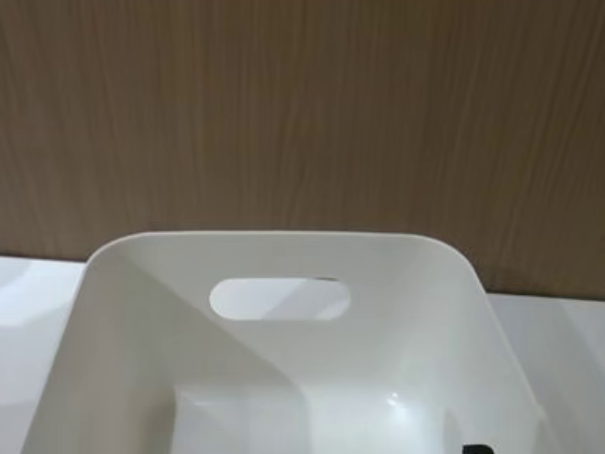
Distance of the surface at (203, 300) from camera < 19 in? Yes.
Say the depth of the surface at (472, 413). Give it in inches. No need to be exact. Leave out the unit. 12
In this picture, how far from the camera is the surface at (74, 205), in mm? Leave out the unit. 468
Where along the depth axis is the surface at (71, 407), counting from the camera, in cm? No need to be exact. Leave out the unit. 26
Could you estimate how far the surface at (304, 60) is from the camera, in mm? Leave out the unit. 395
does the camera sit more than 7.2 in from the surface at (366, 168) Yes.
